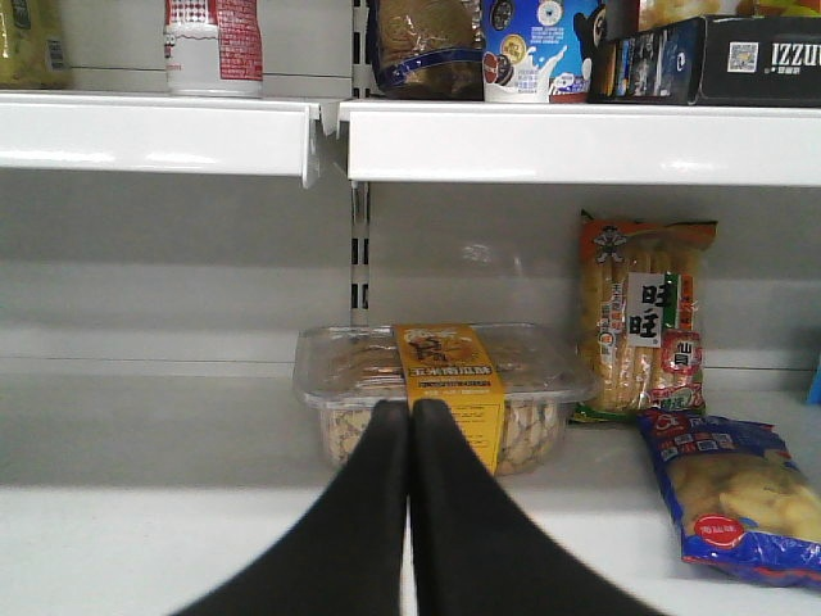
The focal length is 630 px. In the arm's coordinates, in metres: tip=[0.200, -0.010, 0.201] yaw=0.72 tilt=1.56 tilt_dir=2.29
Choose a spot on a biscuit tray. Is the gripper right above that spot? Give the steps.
Biscuit tray: pixel (443, 366)
Going straight down, the gripper lands: below the image
Offset right in the image ≈ 0.036 m
Offset up in the image ≈ 0.343 m
Image right, in the arm's axes = (cos(yaw), sin(yaw)) = (cos(0.72), sin(0.72)) = (0.752, 0.659)
Image up, in the arm's axes = (-sin(yaw), cos(yaw)) = (-0.659, 0.752)
Move = offset right × image right + offset up × image up = 0.036 × (0.752, 0.659) + 0.343 × (-0.659, 0.752) = (-0.199, 0.282) m
Goal = tip + move = (0.200, -0.010) + (-0.199, 0.282) = (0.001, 0.272) m
Distance to move = √((-0.199)² + 0.282²) = 0.345 m
Lined up (within 0.02 m)? 0.345 ≥ 0.02, so no
